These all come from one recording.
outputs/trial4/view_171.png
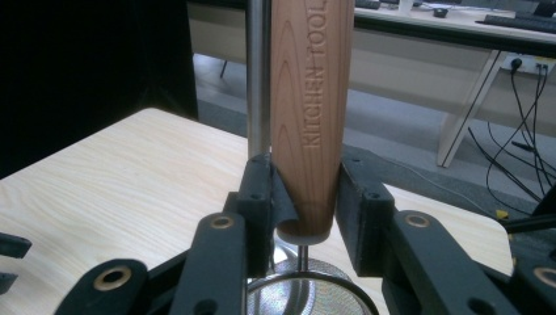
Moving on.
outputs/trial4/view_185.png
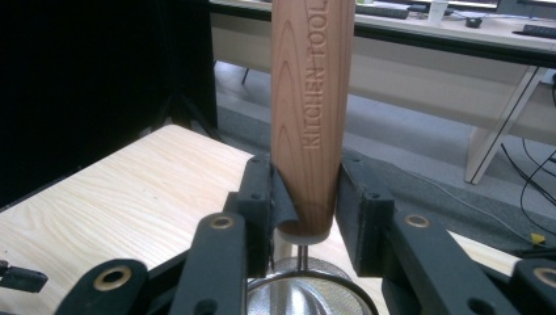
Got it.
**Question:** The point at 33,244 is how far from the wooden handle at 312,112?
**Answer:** 20.9 inches

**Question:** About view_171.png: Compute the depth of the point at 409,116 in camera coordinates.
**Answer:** 84.7 inches or so.

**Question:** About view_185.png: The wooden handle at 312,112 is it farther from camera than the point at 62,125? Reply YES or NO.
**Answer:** NO

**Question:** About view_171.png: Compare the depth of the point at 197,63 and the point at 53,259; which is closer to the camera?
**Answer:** Going with the point at 53,259.

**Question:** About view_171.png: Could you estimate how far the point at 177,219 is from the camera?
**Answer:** 17.4 inches, roughly.

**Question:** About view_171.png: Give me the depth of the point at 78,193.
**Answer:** I'd estimate 18.7 inches.

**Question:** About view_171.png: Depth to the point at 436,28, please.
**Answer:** Around 44.2 inches.

